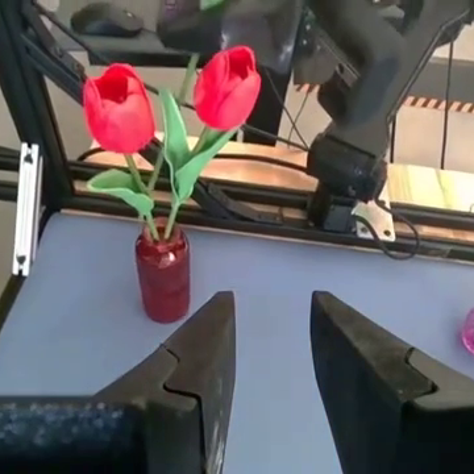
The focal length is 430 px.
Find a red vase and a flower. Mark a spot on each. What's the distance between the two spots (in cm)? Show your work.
Red vase: at (162, 256), depth ≈ 39.3 cm
Flower: at (117, 105), depth ≈ 23.7 cm
Gap in the image plane ≈ 9.0 cm
Depth gap = 39.3 - 23.7 = 15.6 cm
Distance = sqrt(gap in the image plane^2 + depth gap^2) = sqrt(9.0^2 + 15.6^2) = 18.0 cm
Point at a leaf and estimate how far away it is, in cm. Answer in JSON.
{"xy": [112, 183], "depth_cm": 30.9}
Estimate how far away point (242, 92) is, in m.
0.234
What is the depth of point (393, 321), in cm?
50.3
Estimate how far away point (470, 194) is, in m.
0.636
